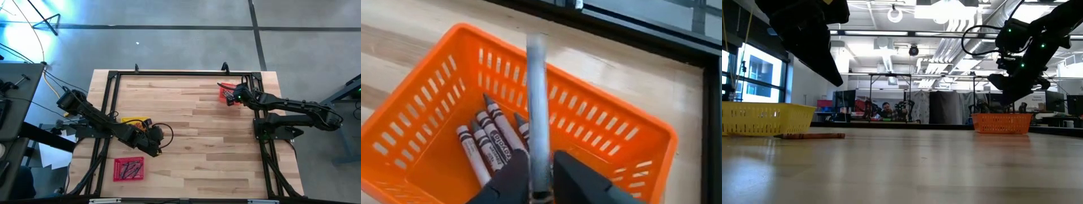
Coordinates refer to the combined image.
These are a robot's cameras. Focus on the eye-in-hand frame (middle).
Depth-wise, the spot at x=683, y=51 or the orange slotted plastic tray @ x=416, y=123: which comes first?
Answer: orange slotted plastic tray @ x=416, y=123
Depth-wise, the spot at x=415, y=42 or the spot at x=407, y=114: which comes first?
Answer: spot at x=407, y=114
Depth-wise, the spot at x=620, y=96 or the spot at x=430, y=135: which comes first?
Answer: spot at x=430, y=135
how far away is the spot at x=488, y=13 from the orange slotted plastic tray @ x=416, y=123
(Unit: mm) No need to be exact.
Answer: 141
